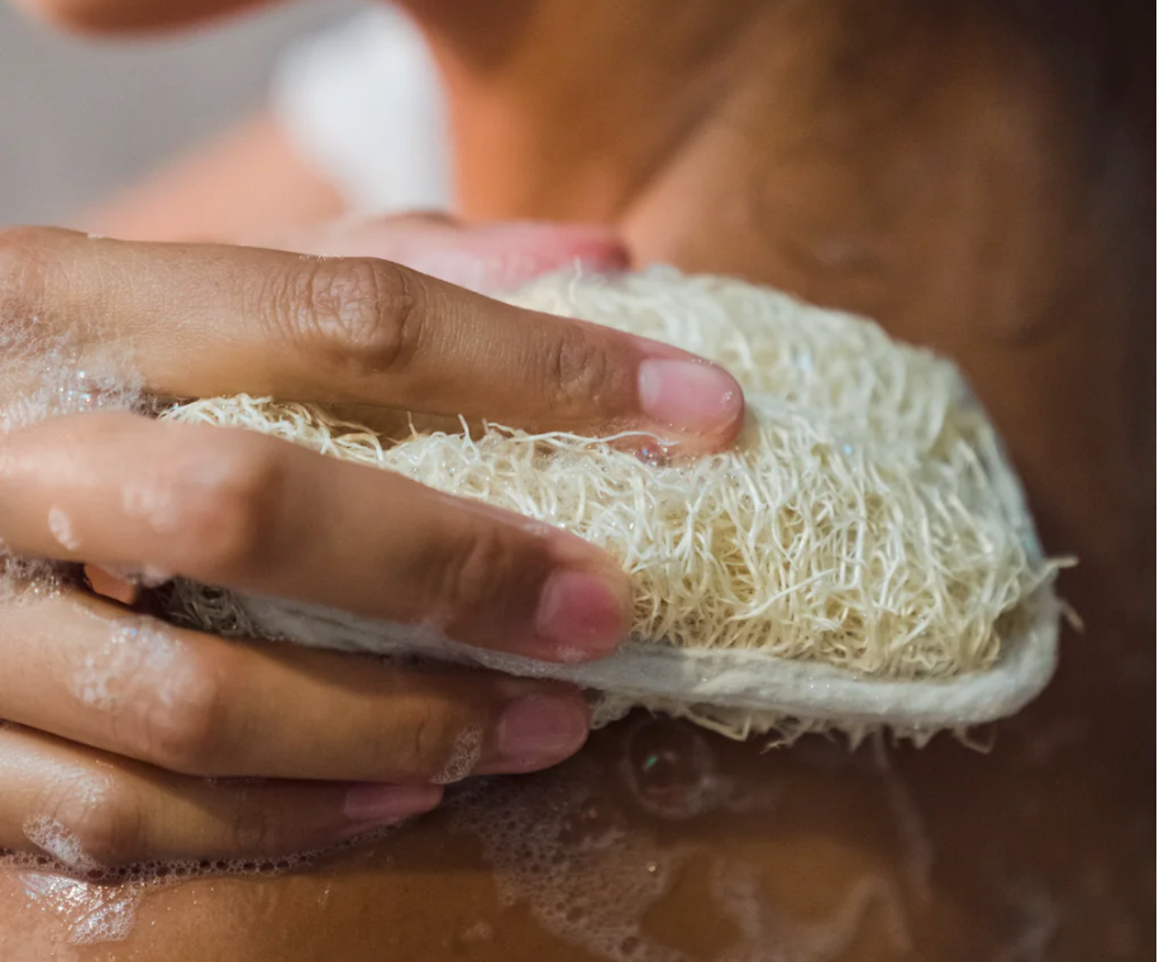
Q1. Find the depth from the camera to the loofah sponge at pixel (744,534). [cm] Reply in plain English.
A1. From the look of it, the loofah sponge at pixel (744,534) is 18.1 centimetres from the camera.

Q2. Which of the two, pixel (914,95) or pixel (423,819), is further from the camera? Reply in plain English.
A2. In terms of distance to the camera, between pixel (914,95) and pixel (423,819) the larger belongs to pixel (914,95).

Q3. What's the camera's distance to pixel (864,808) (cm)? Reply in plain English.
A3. Pixel (864,808) lies at roughly 20.7 centimetres from the camera.

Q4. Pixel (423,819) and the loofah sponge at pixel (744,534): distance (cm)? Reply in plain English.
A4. The Euclidean distance from pixel (423,819) to the loofah sponge at pixel (744,534) measures 5.4 centimetres.

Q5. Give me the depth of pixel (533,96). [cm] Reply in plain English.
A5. Measured from the camera, pixel (533,96) is 26.3 centimetres away.

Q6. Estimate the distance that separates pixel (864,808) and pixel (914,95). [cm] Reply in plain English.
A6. A string stretched from pixel (864,808) to pixel (914,95) would measure 12.4 centimetres.

